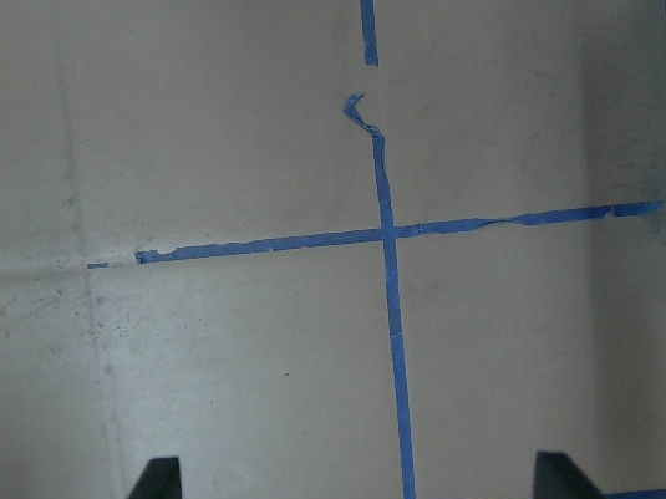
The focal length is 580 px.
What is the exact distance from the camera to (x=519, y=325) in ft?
1.570

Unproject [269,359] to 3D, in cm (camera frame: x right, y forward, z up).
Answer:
(-5.3, 48.2, -9.2)

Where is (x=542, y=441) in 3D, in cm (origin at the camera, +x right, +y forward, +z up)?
(17.5, 48.6, -16.1)

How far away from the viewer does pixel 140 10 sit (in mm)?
462

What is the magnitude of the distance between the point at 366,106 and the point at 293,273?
5.84 inches

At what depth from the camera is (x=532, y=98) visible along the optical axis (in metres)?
0.464

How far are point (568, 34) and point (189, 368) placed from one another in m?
0.410

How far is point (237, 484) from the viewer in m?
0.491

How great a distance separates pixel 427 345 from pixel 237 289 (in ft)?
0.542

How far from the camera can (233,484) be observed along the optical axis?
0.491 m

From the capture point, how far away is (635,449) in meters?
0.486

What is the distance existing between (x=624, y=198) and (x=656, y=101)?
0.262 ft

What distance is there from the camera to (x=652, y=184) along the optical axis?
46.8 centimetres

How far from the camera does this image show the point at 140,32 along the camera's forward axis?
1.520ft

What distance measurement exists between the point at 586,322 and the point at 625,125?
162 millimetres

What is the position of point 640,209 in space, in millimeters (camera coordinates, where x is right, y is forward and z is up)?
(247, 470, 32)

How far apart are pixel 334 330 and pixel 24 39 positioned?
1.148 ft

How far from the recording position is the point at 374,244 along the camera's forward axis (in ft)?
1.557
